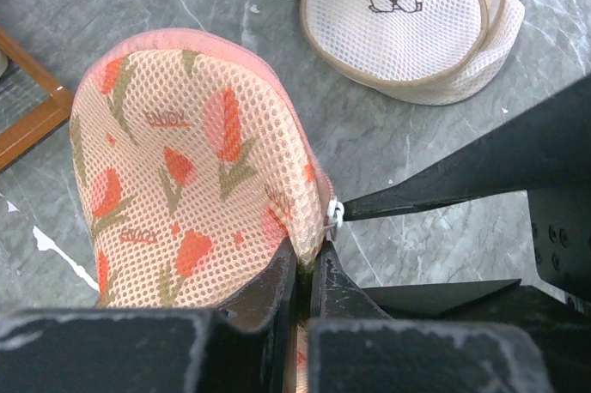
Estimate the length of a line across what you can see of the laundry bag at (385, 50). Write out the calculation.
Physical size ≈ 16.6 cm
Endpoints: (316, 50), (509, 50)
Size in pixels = 509 - 316 = 193 px
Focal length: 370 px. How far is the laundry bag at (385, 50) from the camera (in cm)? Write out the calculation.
Distance = focal length · physical size / size in pixels = 370 · 16.6 / 193 = 31.8 cm
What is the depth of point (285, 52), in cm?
33.5
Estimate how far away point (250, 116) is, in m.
0.123
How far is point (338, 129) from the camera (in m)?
0.321
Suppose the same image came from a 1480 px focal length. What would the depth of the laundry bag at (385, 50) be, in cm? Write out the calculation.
Distance = focal length · physical size / size in pixels = 1480 · 16.6 / 193 = 127.3 cm
